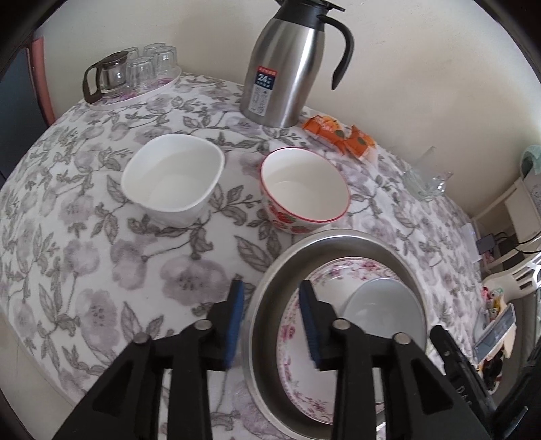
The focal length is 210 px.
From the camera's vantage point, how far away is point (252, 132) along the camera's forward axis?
0.341 metres

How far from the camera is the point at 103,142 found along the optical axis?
25.9cm

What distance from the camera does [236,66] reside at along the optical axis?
1.326 ft

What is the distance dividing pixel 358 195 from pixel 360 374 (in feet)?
1.079

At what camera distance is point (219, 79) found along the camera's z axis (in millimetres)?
434

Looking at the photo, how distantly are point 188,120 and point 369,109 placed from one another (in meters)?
0.423

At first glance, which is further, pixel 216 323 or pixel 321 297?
pixel 321 297

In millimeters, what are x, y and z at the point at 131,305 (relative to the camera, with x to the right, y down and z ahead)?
(-150, 79, 179)

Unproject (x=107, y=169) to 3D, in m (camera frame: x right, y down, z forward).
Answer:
(-0.252, -0.099, 0.238)

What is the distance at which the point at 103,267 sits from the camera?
0.185 m

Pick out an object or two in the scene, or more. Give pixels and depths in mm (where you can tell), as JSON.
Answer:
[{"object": "glass pot", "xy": [132, 74]}, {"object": "steel thermos jug", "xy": [287, 64], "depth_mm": 253}, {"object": "red-rimmed strawberry bowl", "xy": [304, 190], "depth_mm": 298}, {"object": "pale blue plate", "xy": [385, 305]}, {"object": "pink-flowered plate", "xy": [335, 271], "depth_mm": 205}, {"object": "white square bowl", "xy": [172, 176], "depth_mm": 260}]

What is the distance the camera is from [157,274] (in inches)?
7.98

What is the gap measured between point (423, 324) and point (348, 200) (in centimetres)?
16.8

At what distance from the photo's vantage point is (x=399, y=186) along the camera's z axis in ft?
1.278

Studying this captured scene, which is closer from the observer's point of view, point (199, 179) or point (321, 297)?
point (321, 297)

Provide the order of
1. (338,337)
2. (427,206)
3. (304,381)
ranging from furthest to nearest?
1. (427,206)
2. (304,381)
3. (338,337)

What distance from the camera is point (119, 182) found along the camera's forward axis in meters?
0.235

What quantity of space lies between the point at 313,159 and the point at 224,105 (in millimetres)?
246
